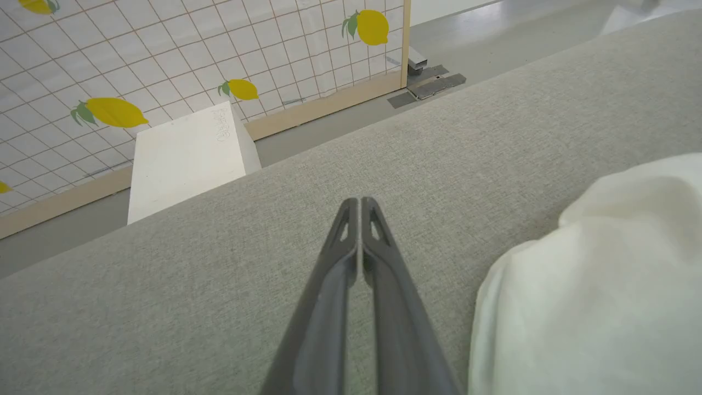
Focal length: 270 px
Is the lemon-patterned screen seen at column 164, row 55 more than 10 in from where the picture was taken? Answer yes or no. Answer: yes
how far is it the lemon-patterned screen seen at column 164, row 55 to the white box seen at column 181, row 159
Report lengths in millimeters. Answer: 200 mm
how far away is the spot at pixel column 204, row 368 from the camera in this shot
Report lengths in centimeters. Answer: 12.5 cm
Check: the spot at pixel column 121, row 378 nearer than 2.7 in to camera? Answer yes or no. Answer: no
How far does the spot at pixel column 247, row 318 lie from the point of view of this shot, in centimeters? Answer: 13.7 cm
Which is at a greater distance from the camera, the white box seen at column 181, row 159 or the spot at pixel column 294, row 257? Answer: the white box seen at column 181, row 159
